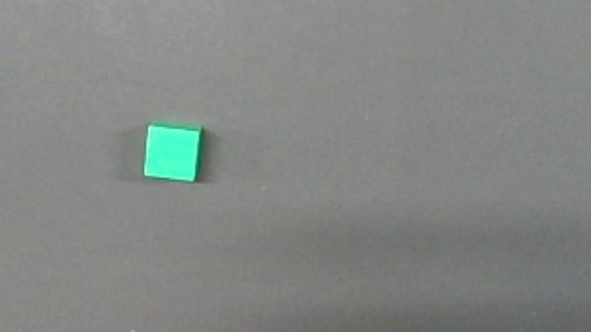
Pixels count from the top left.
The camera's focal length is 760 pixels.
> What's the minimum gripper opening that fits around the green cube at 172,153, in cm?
Best guess: 4.0 centimetres.
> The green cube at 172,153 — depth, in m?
About 0.537 metres from the camera.
